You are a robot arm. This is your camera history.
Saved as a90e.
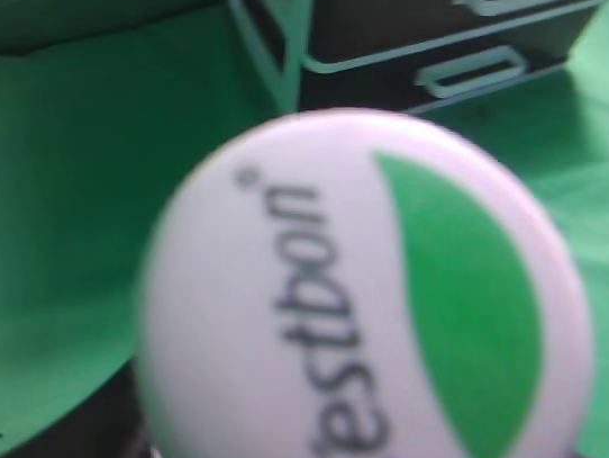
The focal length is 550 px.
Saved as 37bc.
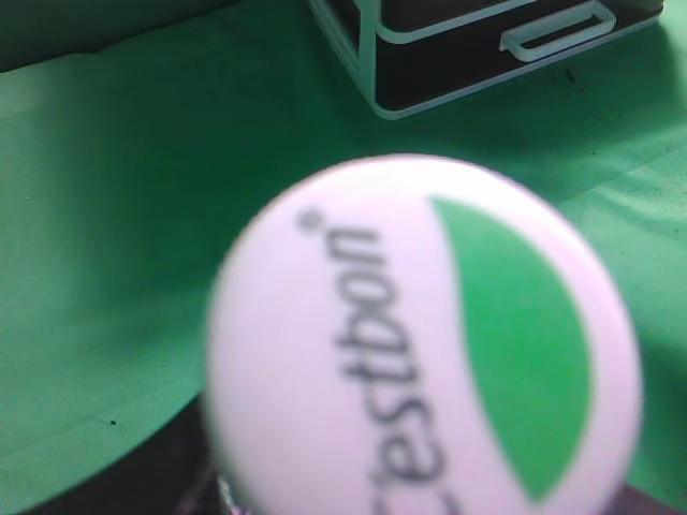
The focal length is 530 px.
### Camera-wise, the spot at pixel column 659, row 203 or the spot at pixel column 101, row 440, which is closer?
The spot at pixel column 101, row 440

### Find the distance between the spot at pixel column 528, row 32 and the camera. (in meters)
0.487 m

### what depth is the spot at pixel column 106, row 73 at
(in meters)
0.559 m

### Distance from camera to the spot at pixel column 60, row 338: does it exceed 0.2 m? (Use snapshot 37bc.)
Yes

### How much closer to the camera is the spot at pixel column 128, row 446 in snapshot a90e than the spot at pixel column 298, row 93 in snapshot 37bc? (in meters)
0.465 m

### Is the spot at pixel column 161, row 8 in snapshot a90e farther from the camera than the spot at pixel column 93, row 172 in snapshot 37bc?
Yes

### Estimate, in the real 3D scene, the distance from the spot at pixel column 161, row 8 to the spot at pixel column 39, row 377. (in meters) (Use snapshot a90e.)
0.418 m

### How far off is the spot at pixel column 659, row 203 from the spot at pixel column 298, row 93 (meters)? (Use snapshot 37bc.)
0.351 m

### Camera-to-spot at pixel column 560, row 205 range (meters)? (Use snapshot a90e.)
0.535 m

